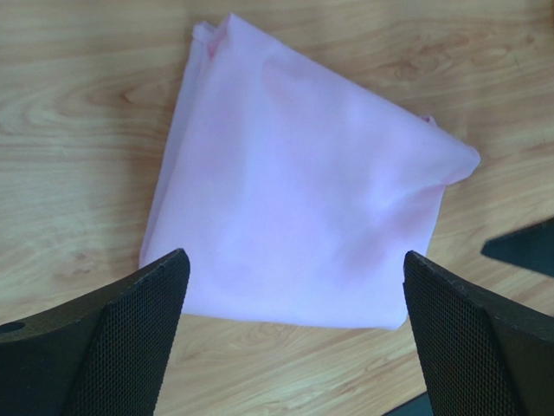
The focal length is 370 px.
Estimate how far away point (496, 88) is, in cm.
35.8
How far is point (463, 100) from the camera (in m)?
0.346
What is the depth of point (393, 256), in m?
0.312
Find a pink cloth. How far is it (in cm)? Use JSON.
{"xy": [308, 172], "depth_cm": 26.2}
